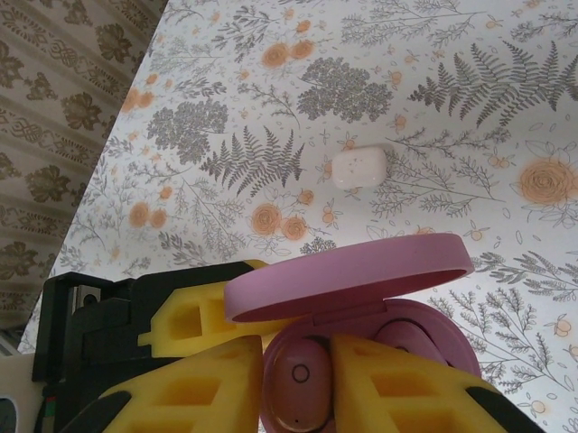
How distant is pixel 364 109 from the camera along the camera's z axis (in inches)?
16.51

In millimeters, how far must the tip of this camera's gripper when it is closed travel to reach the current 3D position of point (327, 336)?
10

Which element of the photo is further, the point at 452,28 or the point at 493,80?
the point at 452,28

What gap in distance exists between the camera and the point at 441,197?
14.13 inches

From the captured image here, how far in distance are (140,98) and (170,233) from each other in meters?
0.26

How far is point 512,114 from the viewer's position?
0.35 meters

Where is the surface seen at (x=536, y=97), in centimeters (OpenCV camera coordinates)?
(24.3, -11.8, 34.6)

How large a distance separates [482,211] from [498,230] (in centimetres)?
2.3

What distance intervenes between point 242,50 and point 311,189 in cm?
26.0

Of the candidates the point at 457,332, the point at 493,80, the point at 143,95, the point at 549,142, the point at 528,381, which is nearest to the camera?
the point at 457,332

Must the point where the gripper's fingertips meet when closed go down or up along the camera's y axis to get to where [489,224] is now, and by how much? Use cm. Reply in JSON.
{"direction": "up", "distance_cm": 2.8}

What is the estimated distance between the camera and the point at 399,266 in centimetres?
6.9

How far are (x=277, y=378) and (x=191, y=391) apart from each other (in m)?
0.03

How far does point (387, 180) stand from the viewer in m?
0.39

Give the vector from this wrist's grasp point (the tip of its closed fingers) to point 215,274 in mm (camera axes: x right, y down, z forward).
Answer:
(-26, -17, 20)

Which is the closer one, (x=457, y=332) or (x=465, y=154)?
(x=457, y=332)

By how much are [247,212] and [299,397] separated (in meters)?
0.37

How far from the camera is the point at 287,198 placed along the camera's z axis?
43.1cm

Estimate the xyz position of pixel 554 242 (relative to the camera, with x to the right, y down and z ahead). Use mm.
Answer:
(234, 23, 310)

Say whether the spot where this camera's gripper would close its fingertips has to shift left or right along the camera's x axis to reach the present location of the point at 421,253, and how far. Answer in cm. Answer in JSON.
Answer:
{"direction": "right", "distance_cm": 2.5}

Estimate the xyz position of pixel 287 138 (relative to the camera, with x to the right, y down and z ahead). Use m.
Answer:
(-0.005, -0.100, 0.453)

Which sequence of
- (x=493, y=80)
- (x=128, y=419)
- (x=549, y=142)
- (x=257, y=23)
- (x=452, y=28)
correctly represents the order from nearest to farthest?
(x=128, y=419), (x=549, y=142), (x=493, y=80), (x=452, y=28), (x=257, y=23)

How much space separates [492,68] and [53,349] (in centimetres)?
43.7

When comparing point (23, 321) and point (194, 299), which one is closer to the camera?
point (194, 299)

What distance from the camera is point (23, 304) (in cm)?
62.6

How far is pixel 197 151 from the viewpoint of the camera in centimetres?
51.2

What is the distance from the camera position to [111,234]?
1.776 ft
